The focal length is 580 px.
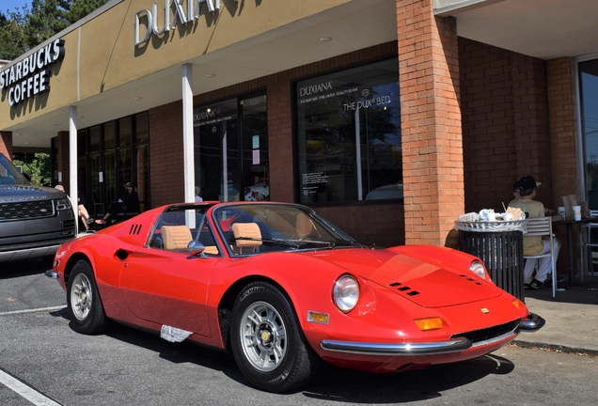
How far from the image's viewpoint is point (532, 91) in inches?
324

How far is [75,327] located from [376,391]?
325 centimetres

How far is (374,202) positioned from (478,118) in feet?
7.15

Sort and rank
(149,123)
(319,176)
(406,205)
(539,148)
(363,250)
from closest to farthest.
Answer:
(363,250) → (406,205) → (539,148) → (319,176) → (149,123)

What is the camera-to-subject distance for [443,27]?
22.0 feet

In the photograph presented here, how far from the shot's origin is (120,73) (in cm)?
1162

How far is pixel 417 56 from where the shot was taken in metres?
6.67

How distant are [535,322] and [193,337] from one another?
2.49 metres

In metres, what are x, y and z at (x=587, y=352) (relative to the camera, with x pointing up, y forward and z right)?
(-1.19, 4.62, 2.29)

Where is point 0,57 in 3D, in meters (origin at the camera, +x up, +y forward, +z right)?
(12.09, 48.47, -24.85)

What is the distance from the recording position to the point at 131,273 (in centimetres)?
494

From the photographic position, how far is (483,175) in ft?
28.4

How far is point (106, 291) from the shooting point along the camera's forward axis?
5211 mm

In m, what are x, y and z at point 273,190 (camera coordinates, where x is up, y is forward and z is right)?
(0.25, 11.55, -0.51)

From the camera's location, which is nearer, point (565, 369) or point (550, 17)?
point (565, 369)

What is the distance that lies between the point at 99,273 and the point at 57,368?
1.10 metres

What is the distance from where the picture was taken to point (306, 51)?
31.7 ft

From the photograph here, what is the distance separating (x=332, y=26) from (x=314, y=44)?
951 mm

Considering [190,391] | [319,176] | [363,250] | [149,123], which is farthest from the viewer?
[149,123]

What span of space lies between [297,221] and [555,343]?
2.36 m

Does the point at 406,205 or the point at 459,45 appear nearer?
the point at 406,205

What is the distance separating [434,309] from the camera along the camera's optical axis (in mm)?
3506

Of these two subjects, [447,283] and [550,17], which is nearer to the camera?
[447,283]
